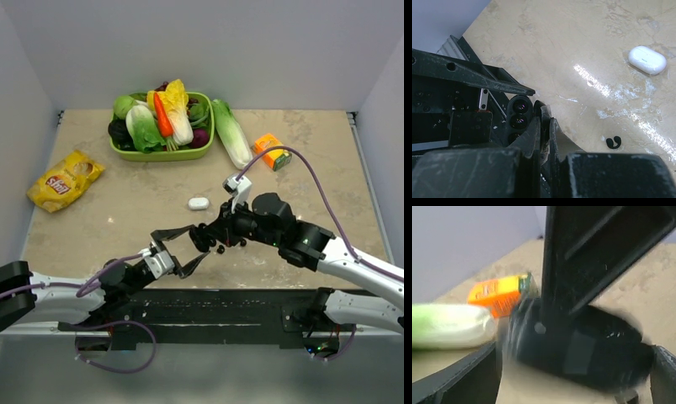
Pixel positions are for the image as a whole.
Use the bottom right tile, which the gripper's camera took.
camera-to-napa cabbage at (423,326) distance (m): 0.542
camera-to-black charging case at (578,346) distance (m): 0.126
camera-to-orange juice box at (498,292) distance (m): 0.604
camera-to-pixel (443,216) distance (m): 0.773
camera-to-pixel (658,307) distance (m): 0.495
